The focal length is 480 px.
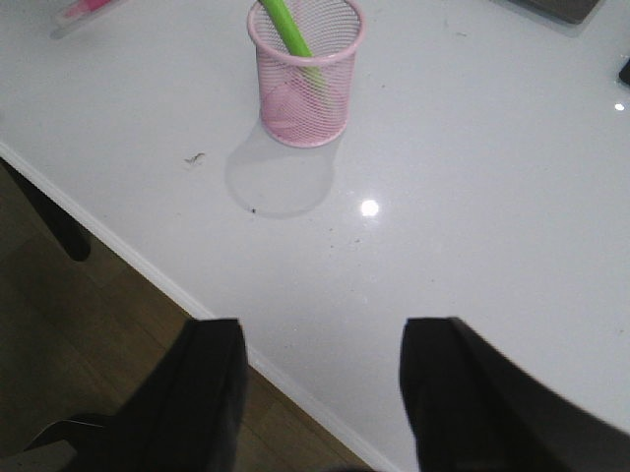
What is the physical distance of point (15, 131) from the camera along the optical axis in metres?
0.43

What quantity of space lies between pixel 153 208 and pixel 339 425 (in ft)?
0.72

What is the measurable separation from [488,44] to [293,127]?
0.803ft

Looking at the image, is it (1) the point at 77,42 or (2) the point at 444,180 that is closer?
(2) the point at 444,180

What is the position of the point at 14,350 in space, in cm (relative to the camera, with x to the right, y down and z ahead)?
(-65.0, 27.5, 106.8)

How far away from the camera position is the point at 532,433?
0.07 m

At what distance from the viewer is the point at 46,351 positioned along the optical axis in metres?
1.07

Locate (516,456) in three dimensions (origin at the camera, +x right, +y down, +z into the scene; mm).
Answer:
(31, 35, 74)

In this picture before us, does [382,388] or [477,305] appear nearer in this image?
[382,388]

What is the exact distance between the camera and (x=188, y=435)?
77 millimetres

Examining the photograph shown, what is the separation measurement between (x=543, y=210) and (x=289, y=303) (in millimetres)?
225

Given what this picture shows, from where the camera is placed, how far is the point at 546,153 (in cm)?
43.6

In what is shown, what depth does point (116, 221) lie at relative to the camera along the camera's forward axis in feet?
1.27

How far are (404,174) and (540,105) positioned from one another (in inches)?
6.37

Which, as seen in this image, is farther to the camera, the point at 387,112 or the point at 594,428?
the point at 387,112

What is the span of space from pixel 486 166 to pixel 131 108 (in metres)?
0.33

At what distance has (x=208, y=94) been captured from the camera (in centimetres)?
46.0

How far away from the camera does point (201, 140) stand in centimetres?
43.2

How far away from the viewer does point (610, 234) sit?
1.298 feet

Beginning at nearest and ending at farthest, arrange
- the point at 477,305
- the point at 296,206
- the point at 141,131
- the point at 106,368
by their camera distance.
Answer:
the point at 477,305 → the point at 296,206 → the point at 141,131 → the point at 106,368

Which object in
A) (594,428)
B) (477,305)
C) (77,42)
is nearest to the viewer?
(594,428)

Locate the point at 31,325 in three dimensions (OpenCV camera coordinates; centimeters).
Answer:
(-63.0, 22.7, 109.6)

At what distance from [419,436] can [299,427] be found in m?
0.96
